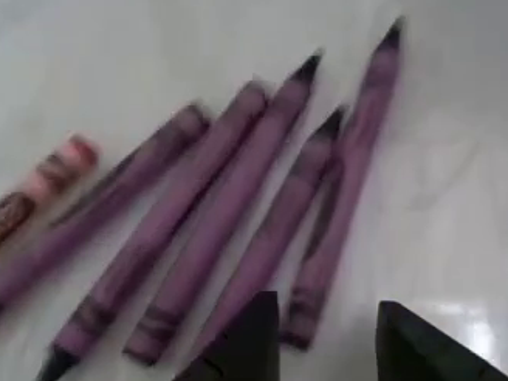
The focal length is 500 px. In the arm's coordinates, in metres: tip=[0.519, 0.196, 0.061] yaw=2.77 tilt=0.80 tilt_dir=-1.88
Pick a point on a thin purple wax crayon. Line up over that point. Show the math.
Thin purple wax crayon: at (240, 181)
Spot straight below the gripper: (324, 350)
Offset right in the image ≈ -0.023 m
Offset up in the image ≈ 0.043 m
Image right, in the arm's axes = (cos(yaw), sin(yaw)) = (cos(2.77), sin(2.77)) = (-0.932, 0.363)
Image up, in the arm's axes = (-sin(yaw), cos(yaw)) = (-0.363, -0.932)
Move = offset right × image right + offset up × image up = -0.023 × (-0.932, 0.363) + 0.043 × (-0.363, -0.932) = (0.006, -0.048) m
Target = tip + move = (0.519, 0.196) + (0.006, -0.048) = (0.525, 0.148) m
Length of the move = √(0.006² + (-0.048)²) = 0.048 m
Lined up before moving (within 0.02 m)? 0.048 ≥ 0.02, so no
